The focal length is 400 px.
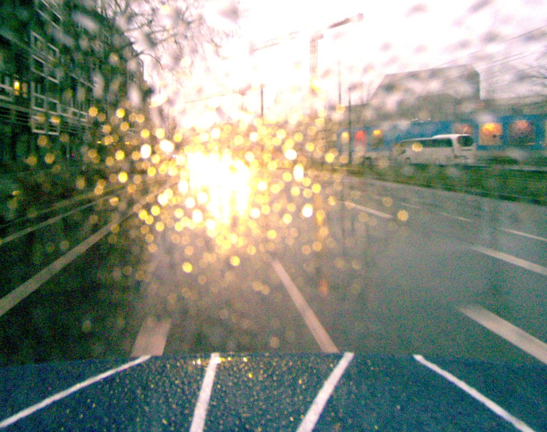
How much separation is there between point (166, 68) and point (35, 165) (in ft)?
44.8

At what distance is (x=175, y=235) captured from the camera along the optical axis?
8.19 metres

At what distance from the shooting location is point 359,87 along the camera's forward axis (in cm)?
2401

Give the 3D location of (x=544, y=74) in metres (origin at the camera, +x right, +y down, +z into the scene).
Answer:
(25.07, -13.65, 39.92)

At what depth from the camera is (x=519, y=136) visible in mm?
82099

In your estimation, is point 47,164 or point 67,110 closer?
point 47,164

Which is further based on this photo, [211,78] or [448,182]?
[211,78]

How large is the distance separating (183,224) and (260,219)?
1935 mm

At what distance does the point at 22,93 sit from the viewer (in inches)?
858

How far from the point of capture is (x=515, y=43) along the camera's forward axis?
1383 centimetres

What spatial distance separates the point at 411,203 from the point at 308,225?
467 centimetres

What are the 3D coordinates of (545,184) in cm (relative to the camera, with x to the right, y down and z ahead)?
(1061, -141, 1755)

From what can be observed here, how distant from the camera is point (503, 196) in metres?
13.1

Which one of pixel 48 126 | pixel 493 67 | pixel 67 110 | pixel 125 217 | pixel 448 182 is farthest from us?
pixel 67 110

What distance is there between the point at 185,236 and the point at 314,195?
8027mm

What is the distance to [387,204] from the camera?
41.0ft

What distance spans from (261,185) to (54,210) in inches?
400

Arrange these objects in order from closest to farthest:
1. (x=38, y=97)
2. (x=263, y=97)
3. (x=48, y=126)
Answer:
(x=38, y=97) < (x=48, y=126) < (x=263, y=97)

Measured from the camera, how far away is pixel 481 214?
14.9 meters

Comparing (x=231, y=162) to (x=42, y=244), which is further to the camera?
(x=231, y=162)

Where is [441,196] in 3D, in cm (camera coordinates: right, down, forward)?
(544, -74, 1426)

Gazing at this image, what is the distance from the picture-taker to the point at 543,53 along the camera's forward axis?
3972 centimetres

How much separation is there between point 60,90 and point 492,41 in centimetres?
2766
